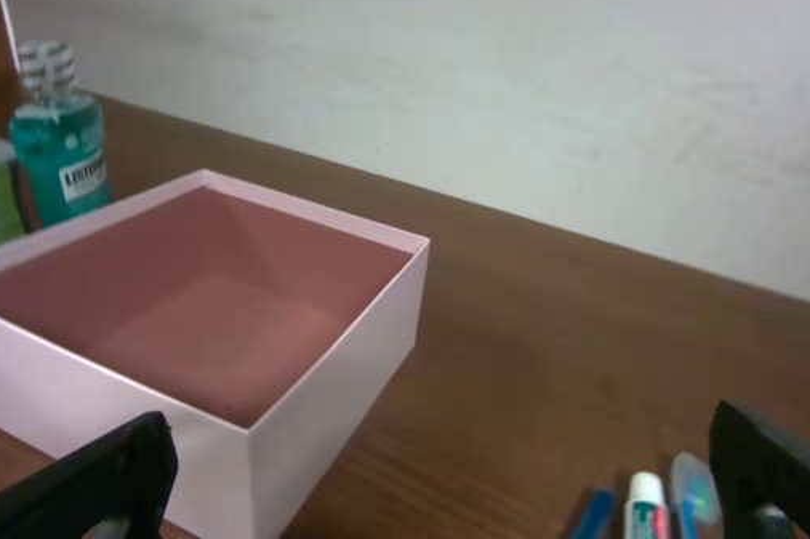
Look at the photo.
the mouthwash bottle at <60, 120> offset from gripper (L/R): Left 250 mm.
axial distance tip to the mouthwash bottle at <60, 120>: 282 mm.
